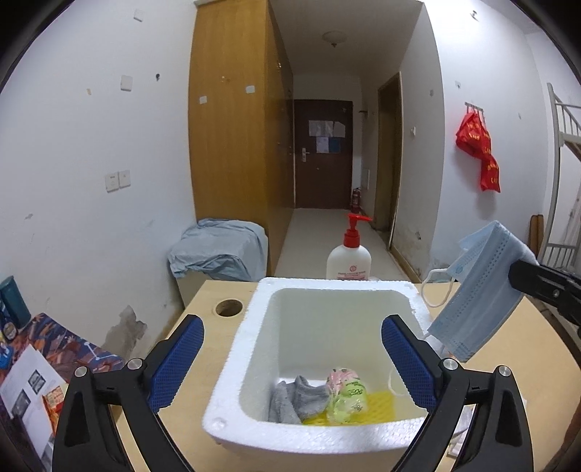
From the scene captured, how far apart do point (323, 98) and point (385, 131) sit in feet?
5.14

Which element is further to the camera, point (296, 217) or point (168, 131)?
point (296, 217)

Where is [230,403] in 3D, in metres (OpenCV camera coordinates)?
(-0.039, 0.095, 0.115)

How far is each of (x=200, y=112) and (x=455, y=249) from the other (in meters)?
2.25

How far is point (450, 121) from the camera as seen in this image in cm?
107.5

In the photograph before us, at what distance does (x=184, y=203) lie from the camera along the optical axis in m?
1.46

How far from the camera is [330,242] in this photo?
2687 millimetres

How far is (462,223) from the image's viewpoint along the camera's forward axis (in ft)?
4.52

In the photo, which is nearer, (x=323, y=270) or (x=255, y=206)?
(x=255, y=206)

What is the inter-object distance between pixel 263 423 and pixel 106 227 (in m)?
1.08

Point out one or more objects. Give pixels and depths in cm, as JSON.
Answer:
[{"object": "yellow mat", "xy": [378, 405], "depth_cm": 19.7}, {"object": "white foam box", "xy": [232, 363], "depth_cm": 14.5}, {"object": "white pump bottle", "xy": [349, 258], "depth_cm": 36.0}, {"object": "mask", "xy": [479, 287], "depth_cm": 10.5}, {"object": "grey sock", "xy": [298, 399], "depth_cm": 21.7}, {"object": "counter", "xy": [203, 367], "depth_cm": 30.7}]

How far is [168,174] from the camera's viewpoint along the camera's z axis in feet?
3.99

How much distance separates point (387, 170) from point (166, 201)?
259.0cm

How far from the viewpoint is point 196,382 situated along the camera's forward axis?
279 millimetres

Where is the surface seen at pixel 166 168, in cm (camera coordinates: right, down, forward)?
(-79.6, -53.7, 118.8)

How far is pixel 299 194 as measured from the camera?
4.03m

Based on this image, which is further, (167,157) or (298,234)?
(298,234)

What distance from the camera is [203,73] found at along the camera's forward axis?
1.16 m
